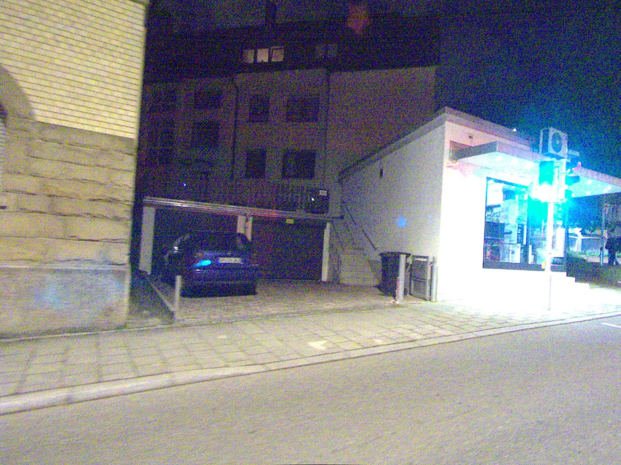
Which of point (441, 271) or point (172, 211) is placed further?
point (172, 211)

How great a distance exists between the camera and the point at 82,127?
5302 mm

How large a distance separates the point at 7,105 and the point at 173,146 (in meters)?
15.3

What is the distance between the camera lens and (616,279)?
13426mm

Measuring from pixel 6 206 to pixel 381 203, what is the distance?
9330 millimetres

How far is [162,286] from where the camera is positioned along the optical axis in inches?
359

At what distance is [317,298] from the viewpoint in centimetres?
808

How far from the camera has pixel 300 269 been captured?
1343cm

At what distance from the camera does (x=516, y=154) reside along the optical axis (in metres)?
8.19

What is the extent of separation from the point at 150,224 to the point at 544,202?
10.7 meters

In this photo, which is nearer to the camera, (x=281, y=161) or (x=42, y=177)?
(x=42, y=177)

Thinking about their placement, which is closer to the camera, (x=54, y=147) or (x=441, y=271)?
(x=54, y=147)

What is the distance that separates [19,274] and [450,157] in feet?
27.1

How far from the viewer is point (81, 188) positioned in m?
5.30

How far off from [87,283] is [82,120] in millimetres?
2149

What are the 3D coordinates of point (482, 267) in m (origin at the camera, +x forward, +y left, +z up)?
(9.51, -4.34, -0.84)

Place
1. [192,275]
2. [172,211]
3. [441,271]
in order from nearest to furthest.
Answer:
[192,275], [441,271], [172,211]

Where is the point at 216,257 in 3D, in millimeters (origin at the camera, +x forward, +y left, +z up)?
(7964, 1944, -488)

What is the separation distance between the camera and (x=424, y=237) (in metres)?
9.27

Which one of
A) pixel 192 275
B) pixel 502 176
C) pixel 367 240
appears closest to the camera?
pixel 192 275

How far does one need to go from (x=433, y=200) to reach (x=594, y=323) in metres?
3.89

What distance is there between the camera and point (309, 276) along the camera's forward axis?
13.8m

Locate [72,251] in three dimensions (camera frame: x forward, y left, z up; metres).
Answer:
(5.26, 3.22, -0.25)
